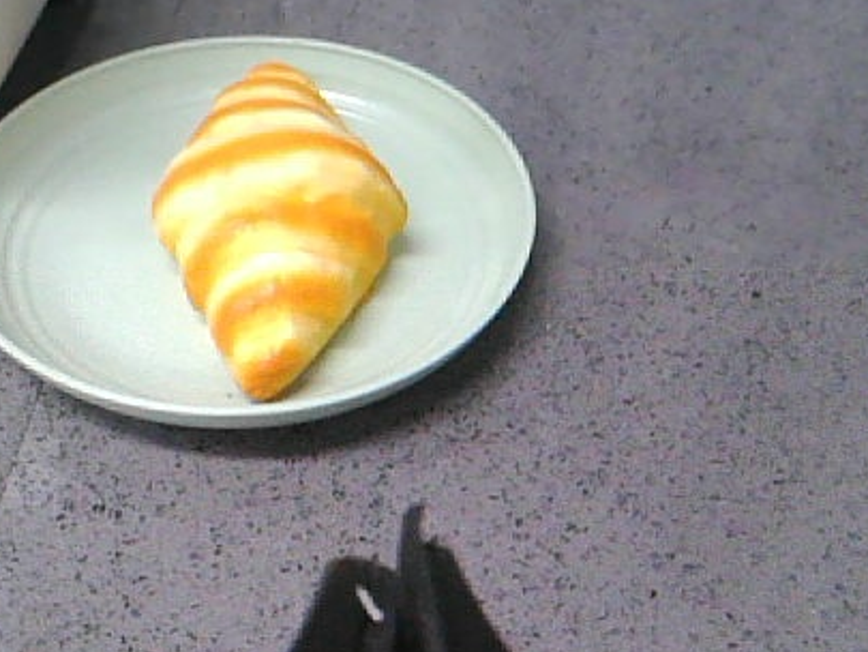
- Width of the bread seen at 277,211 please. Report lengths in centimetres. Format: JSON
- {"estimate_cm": 7.5}
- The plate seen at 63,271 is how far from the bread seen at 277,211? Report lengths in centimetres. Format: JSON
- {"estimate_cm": 8.6}
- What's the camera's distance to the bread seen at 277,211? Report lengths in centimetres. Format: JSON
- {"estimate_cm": 32.6}
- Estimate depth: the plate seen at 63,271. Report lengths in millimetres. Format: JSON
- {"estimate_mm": 362}
